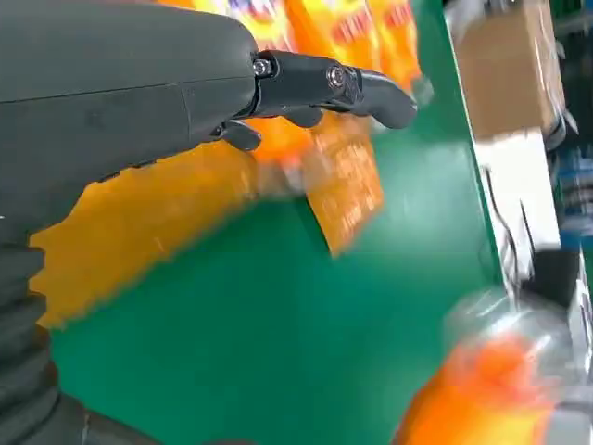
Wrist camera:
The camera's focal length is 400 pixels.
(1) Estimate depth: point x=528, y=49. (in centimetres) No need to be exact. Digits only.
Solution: 64
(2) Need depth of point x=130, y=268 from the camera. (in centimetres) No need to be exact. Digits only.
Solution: 28
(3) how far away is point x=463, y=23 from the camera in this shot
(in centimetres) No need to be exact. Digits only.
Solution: 68
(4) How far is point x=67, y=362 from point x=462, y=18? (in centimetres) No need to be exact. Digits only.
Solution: 76
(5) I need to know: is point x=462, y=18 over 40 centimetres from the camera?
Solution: Yes
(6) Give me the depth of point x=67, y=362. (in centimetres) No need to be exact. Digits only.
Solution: 25
